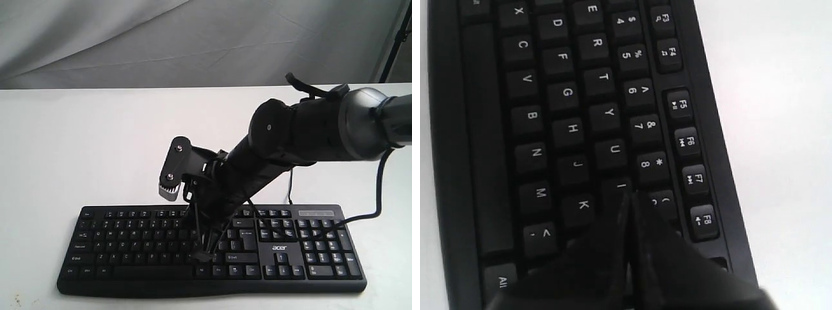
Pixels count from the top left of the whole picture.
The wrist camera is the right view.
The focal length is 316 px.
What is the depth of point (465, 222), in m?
0.147
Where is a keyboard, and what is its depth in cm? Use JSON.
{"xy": [549, 97], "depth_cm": 15.6}
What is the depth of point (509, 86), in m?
0.156
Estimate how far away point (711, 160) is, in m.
0.153
